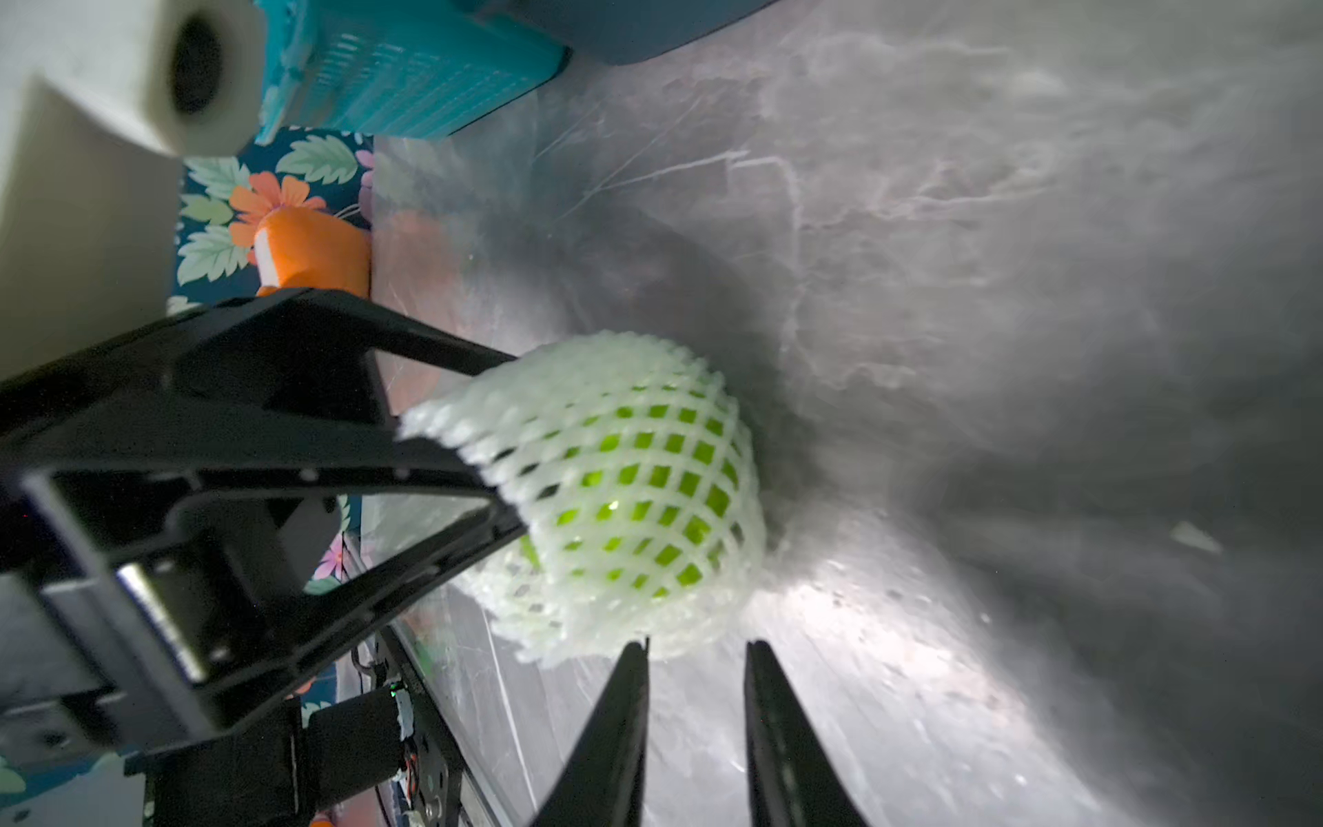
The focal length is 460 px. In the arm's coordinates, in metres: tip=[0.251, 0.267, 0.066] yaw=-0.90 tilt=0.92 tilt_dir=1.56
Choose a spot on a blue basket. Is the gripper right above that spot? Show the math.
Blue basket: pixel (388, 67)
Spot straight below the gripper: (827, 598)
Gap right in the image ≈ -0.171 m
Gap up in the image ≈ 0.200 m
Image right, in the arm's axes = (cos(yaw), sin(yaw)) = (cos(-0.90), sin(-0.90)) = (0.622, -0.783)
Image up, in the arm's axes = (-sin(yaw), cos(yaw)) = (0.783, 0.622)
Move = gap right · image right + gap up · image up = -0.171 · (0.622, -0.783) + 0.200 · (0.783, 0.622) = (0.050, 0.258) m
Target = tip + move = (0.251, 0.267) + (0.050, 0.258) = (0.301, 0.525) m
Length of the move = √(0.050² + 0.258²) = 0.263 m
Lined up (within 0.02 m)? 0.263 ≥ 0.02, so no
